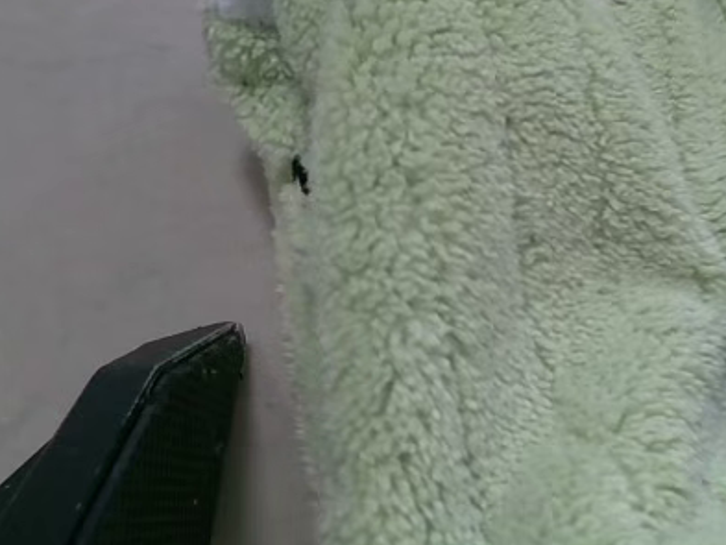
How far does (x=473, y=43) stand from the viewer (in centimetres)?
7.7

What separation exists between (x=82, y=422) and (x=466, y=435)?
0.04 metres

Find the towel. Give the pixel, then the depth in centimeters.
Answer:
[547, 226], 8.2 centimeters

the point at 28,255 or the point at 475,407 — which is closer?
the point at 475,407

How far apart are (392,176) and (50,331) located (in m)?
0.06

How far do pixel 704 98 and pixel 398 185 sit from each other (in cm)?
6.0

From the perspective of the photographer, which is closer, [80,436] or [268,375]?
[80,436]

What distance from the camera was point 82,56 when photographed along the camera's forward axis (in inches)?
4.80

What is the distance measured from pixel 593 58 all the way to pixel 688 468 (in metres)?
0.05

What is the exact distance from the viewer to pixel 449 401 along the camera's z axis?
6.7 centimetres

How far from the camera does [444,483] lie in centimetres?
6.5

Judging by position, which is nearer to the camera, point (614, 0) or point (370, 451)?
point (370, 451)

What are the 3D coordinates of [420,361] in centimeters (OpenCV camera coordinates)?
(0.5, 0.8, 6.7)

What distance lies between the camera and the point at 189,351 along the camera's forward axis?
0.265 feet

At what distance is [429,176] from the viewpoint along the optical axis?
0.233 ft

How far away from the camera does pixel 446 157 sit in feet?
0.24

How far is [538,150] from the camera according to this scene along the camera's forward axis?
8.0 centimetres

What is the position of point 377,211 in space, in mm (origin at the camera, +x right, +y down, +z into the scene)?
(2, -6, 70)
